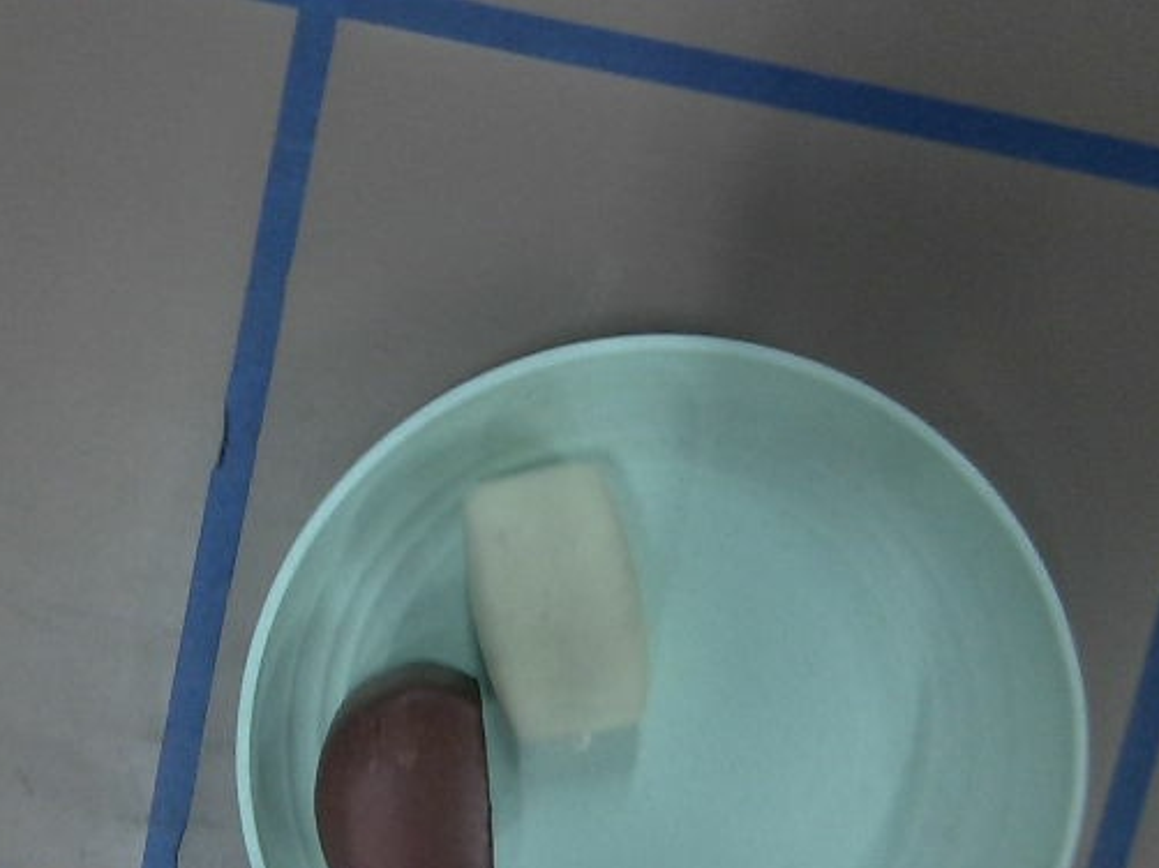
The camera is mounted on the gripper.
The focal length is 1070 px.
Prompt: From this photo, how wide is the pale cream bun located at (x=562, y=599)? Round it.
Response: 4 cm

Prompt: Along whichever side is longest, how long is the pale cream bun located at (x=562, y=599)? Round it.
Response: 7 cm

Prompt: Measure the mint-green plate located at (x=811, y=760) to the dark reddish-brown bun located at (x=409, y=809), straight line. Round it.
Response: 11 cm

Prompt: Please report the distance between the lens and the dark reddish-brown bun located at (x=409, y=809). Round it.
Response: 24 cm

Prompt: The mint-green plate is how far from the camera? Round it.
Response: 27 cm

